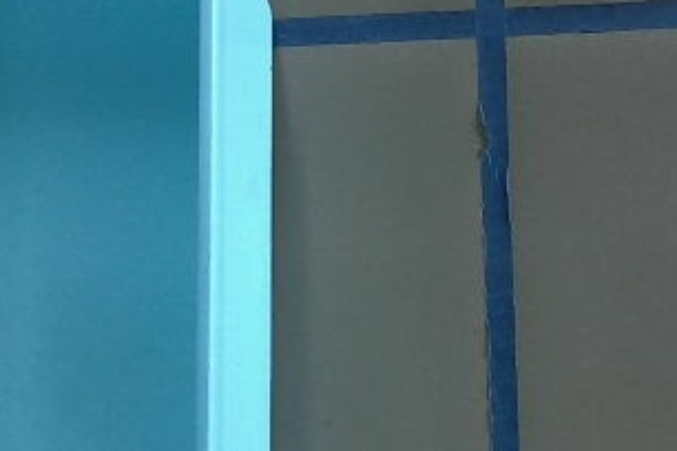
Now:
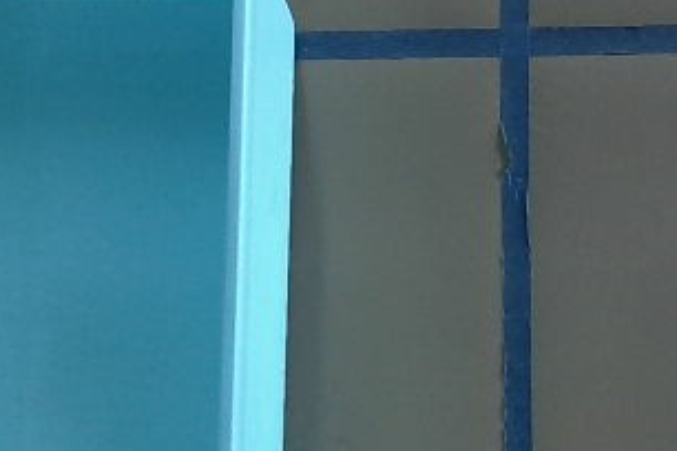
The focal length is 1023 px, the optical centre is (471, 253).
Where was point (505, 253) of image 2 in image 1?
[486, 232]
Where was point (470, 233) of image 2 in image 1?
[451, 214]
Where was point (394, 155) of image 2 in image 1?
[374, 139]
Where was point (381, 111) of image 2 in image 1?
[360, 95]
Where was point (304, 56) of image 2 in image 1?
[282, 43]
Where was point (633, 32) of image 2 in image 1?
[609, 9]
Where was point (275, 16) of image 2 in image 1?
[248, 2]
